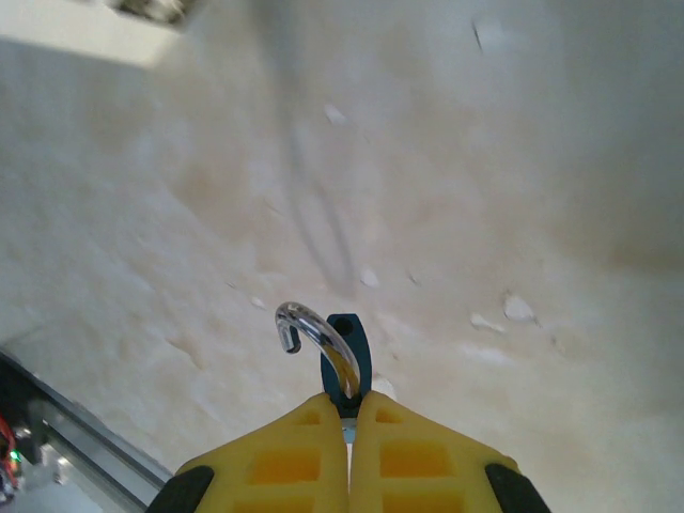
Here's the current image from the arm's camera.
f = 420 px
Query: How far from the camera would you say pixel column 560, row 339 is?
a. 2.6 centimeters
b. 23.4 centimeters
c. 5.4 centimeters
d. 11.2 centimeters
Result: d
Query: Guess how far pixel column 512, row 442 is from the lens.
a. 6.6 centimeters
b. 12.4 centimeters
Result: b
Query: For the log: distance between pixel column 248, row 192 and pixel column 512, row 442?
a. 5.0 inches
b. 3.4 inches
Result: a
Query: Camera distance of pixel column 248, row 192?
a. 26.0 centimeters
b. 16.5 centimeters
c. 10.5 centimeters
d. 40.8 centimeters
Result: b
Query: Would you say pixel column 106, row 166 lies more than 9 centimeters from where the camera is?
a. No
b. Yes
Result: b
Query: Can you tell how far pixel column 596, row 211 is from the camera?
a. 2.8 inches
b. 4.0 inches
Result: b
